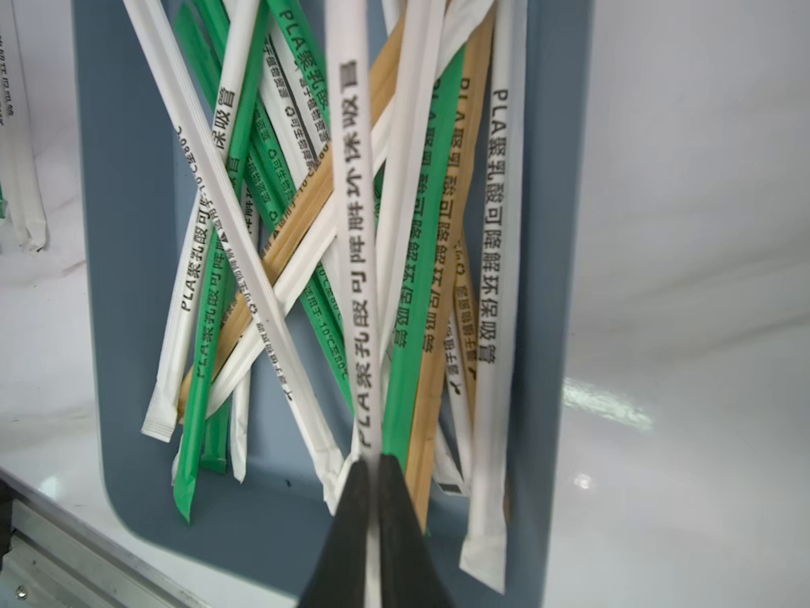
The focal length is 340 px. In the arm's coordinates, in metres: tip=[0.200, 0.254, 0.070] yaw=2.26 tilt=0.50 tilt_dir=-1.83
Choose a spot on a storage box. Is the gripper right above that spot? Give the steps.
Storage box: pixel (127, 315)
Spot straight below the gripper: (400, 439)
Gap right in the picture ≈ -0.129 m
Gap up in the picture ≈ 0.037 m
Picture right, in the arm's axes = (cos(yaw), sin(yaw)) = (cos(2.26), sin(2.26)) = (-0.636, 0.772)
Picture up, in the arm's axes = (-sin(yaw), cos(yaw)) = (-0.772, -0.636)
Move = gap right · picture right + gap up · picture up = -0.129 · (-0.636, 0.772) + 0.037 · (-0.772, -0.636) = (0.053, -0.123) m
New position = tip + move = (0.200, 0.254) + (0.053, -0.123) = (0.253, 0.131) m
Length of the move = √(0.053² + (-0.123)²) = 0.134 m
Lined up (within 0.02 m)? 0.134 ≥ 0.02, so no
